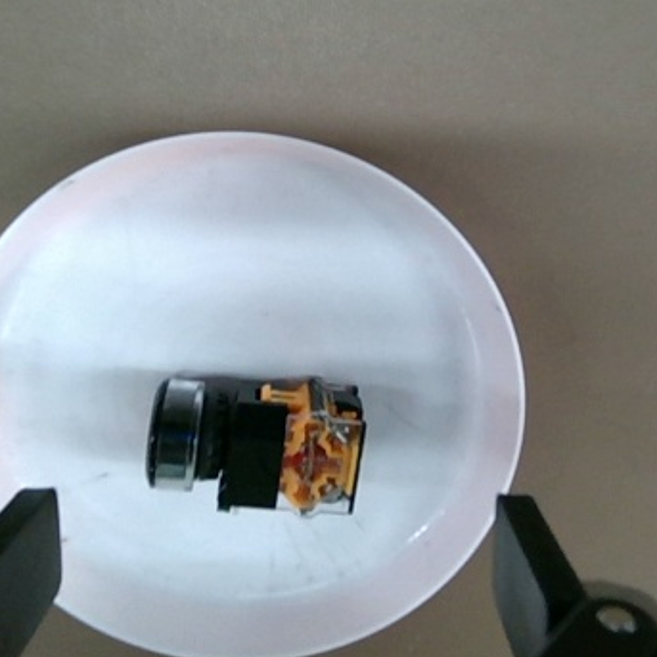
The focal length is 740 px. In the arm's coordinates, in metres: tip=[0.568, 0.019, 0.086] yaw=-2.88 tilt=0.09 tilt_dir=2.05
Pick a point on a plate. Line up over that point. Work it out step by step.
Plate: pixel (232, 259)
Spot straight below the gripper: (292, 364)
Offset right in the image ≈ -0.018 m
Offset up in the image ≈ 0.038 m
Image right, in the arm's axes = (cos(yaw), sin(yaw)) = (cos(-2.88), sin(-2.88)) = (-0.966, -0.259)
Image up, in the arm's axes = (-sin(yaw), cos(yaw)) = (0.259, -0.966)
Move = offset right × image right + offset up × image up = -0.018 × (-0.966, -0.259) + 0.038 × (0.259, -0.966) = (0.027, -0.032) m
New position = tip + move = (0.568, 0.019) + (0.027, -0.032) = (0.595, -0.013) m
Distance to move = √(0.027² + (-0.032)²) = 0.042 m
Lined up before moving (within 0.02 m)? 0.042 ≥ 0.02, so no
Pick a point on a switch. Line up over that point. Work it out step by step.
Switch: pixel (259, 445)
Spot straight below the gripper: (292, 364)
Offset right in the image ≈ -0.009 m
Offset up in the image ≈ -0.014 m
Image right, in the arm's axes = (cos(yaw), sin(yaw)) = (cos(-2.88), sin(-2.88)) = (-0.966, -0.259)
Image up, in the arm's axes = (-sin(yaw), cos(yaw)) = (0.259, -0.966)
Move = offset right × image right + offset up × image up = -0.009 × (-0.966, -0.259) + (-0.014) × (0.259, -0.966) = (0.005, 0.016) m
New position = tip + move = (0.568, 0.019) + (0.005, 0.016) = (0.573, 0.035) m
Distance to move = √(0.005² + 0.016²) = 0.017 m
Lined up before moving (within 0.02 m)? 0.017 < 0.02, so yes
